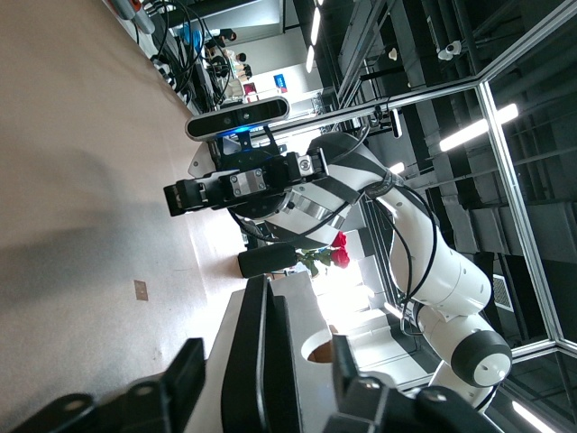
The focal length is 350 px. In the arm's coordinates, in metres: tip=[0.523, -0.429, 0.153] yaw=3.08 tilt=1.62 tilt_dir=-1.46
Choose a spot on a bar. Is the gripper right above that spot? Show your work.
Bar: pixel (257, 389)
Going straight down, the gripper lands at: (249, 358)
Error right in the image ≈ 0.009 m
Error up in the image ≈ -0.017 m
Image right, in the arm's axes = (cos(yaw), sin(yaw)) = (cos(3.08), sin(3.08)) = (-0.998, 0.062)
Image up, in the arm's axes = (-sin(yaw), cos(yaw)) = (-0.062, -0.998)
Move = error right * image right + error up * image up = 0.009 * (-0.998, 0.062) + (-0.017) * (-0.062, -0.998) = (-0.008, 0.018) m
Target = tip + move = (0.523, -0.429) + (-0.008, 0.018) = (0.515, -0.411) m
Length of the move = sqrt((-0.008)^2 + 0.018^2) = 0.01970 m
Lined up (within 0.02 m)? 0.01970 < 0.02, so yes
